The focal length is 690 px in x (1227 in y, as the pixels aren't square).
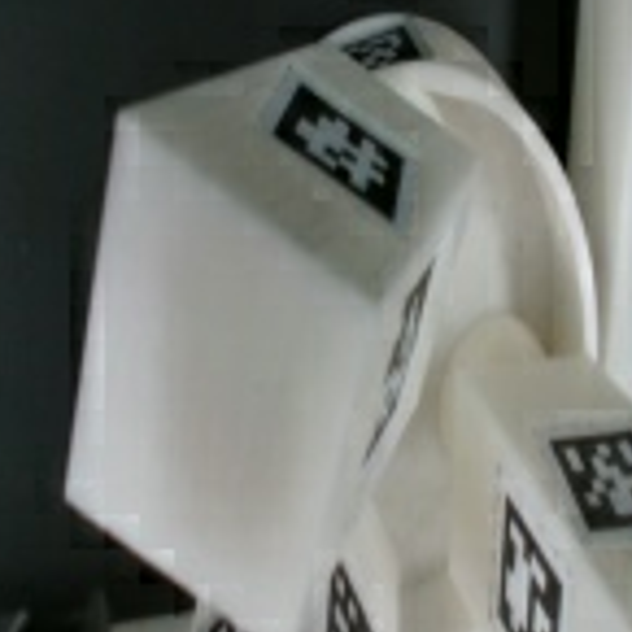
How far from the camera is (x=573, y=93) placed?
0.617 ft

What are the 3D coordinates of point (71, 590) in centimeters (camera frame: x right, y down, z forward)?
(-7.3, 4.6, 21.1)

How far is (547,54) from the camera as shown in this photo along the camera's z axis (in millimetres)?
188

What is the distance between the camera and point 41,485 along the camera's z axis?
0.665ft

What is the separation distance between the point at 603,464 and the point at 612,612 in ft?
0.092

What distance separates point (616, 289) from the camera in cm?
17.3

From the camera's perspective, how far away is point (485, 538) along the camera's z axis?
0.168 metres

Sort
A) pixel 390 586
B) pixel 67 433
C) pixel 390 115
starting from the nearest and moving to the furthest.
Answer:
1. pixel 390 115
2. pixel 390 586
3. pixel 67 433

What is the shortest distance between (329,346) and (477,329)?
0.113 metres

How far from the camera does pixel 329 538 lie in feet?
0.331

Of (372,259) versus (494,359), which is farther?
(494,359)

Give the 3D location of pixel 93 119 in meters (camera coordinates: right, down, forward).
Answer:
(-0.057, -0.028, 0.180)

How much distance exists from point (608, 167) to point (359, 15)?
0.067m

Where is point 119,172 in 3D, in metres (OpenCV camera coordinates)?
(-0.025, -0.010, 0.090)

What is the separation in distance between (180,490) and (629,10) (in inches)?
4.85

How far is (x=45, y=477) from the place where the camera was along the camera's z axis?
20.2 centimetres

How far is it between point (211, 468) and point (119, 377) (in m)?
0.014

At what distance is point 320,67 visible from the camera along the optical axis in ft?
0.435

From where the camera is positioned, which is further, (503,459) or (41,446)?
(41,446)

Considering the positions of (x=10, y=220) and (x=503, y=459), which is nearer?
(x=503, y=459)

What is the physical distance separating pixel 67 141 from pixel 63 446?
0.166ft

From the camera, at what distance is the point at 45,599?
0.693 feet

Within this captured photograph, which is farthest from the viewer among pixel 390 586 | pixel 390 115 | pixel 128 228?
pixel 390 586
